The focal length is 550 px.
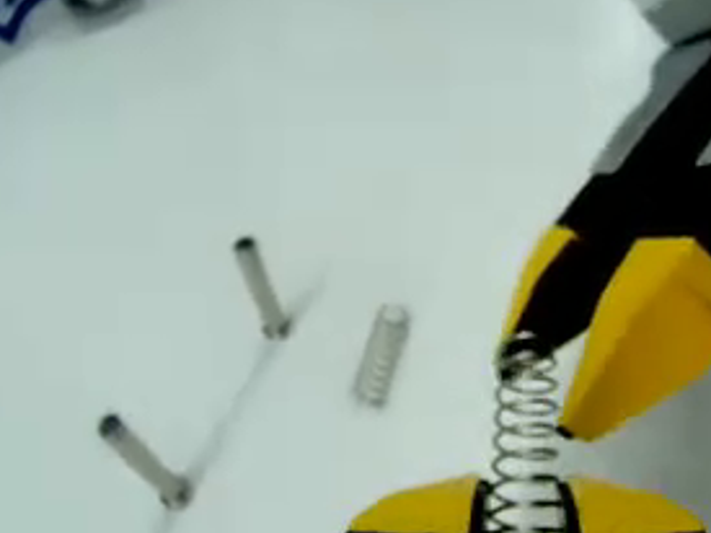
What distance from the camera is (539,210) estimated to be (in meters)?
0.32

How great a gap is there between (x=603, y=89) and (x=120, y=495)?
45.9 centimetres

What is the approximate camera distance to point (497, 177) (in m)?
0.35

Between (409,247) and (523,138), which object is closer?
(409,247)

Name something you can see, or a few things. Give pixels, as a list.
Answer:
- spring (520, 423)

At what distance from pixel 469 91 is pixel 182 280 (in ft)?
0.92

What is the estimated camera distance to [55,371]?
28.6cm

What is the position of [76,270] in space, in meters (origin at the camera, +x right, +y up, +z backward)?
(-0.198, -0.006, -0.350)

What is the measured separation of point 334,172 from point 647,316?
0.982ft

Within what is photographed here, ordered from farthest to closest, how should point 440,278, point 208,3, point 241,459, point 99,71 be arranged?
1. point 208,3
2. point 99,71
3. point 440,278
4. point 241,459

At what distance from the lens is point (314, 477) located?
219 millimetres

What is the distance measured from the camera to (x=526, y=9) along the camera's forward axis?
0.60 m

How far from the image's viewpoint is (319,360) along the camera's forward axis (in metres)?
0.26

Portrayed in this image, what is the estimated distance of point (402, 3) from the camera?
0.67 metres

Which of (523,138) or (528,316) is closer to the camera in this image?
(528,316)

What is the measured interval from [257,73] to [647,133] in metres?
0.47

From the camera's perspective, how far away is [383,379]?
0.24 m

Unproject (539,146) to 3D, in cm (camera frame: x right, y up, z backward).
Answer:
(12.8, 8.6, -36.7)
